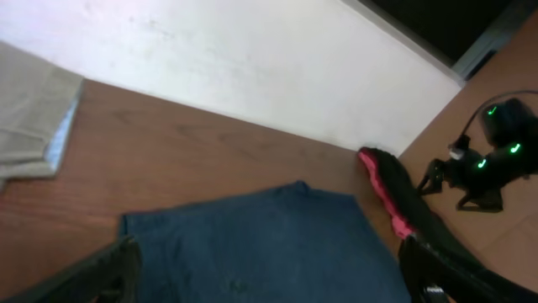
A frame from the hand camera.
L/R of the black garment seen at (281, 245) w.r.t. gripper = Right
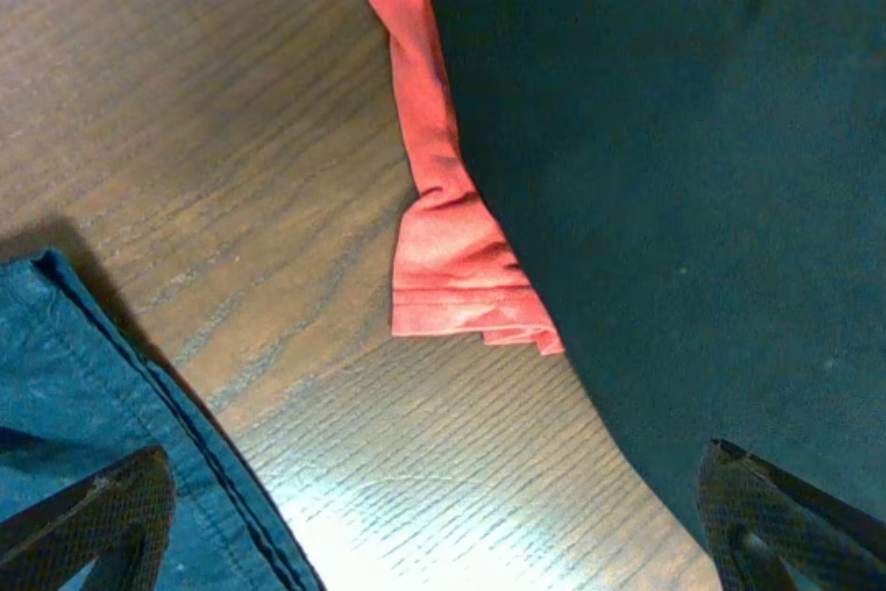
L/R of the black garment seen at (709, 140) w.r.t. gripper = Right
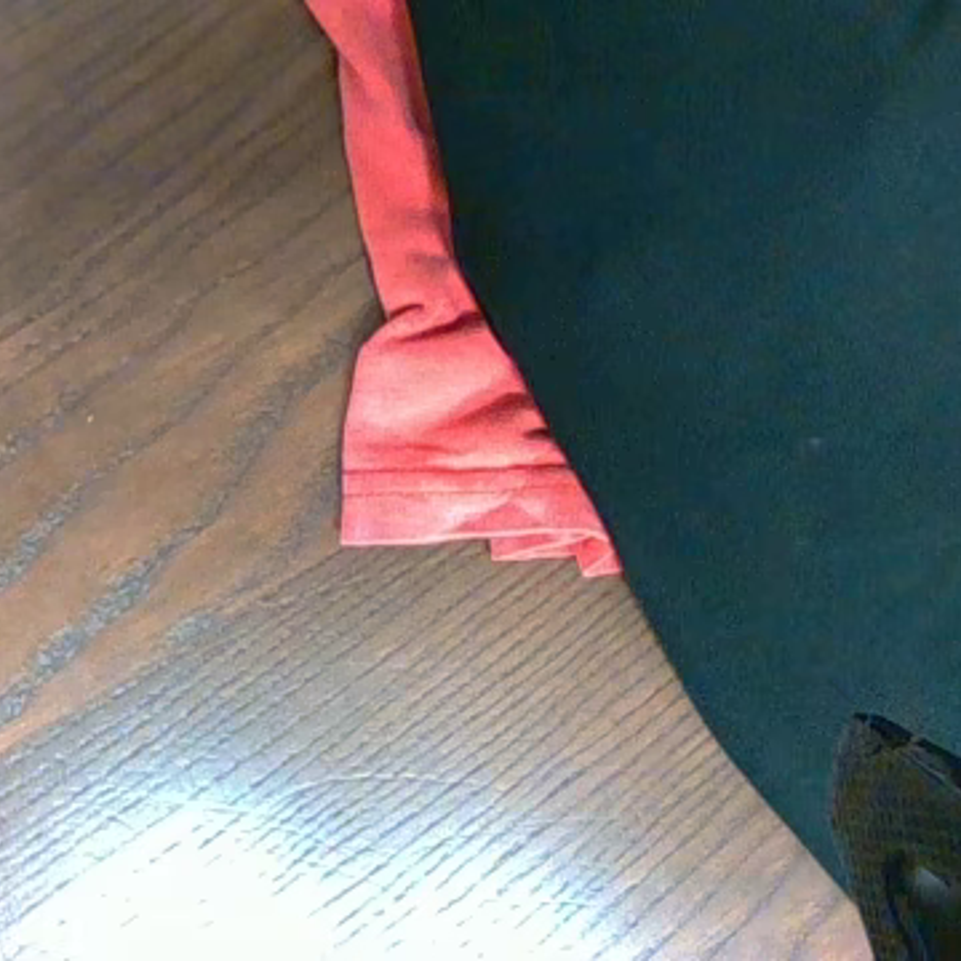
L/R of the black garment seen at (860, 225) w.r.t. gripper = Right
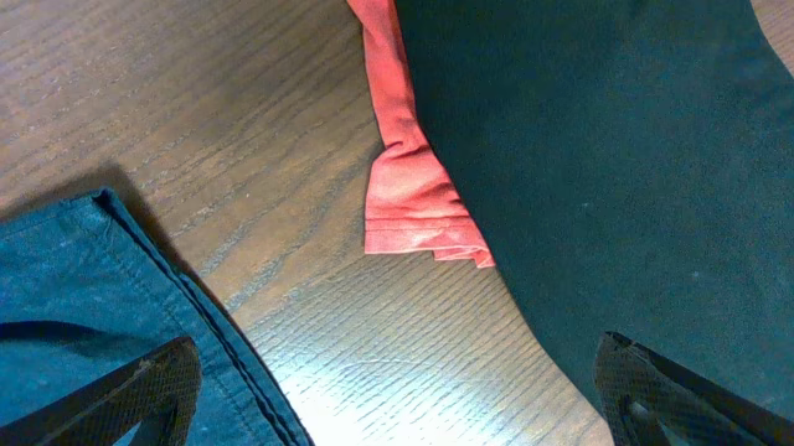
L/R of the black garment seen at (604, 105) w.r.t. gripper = Right
